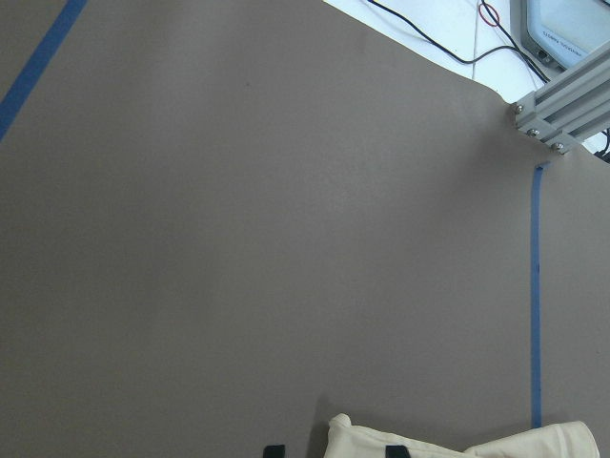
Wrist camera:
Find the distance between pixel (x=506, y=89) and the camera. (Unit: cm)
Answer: Pixel (x=506, y=89) sits about 62.5 centimeters away.
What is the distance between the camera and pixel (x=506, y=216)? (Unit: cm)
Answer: Roughly 38.8 centimeters from the viewpoint.
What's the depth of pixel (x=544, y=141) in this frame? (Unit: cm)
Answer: That's 43.4 centimeters.
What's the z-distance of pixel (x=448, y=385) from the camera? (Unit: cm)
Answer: Approximately 30.7 centimeters.
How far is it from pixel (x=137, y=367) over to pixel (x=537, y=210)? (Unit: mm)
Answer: About 359 millimeters apart.
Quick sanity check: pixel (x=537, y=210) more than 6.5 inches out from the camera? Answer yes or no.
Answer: yes
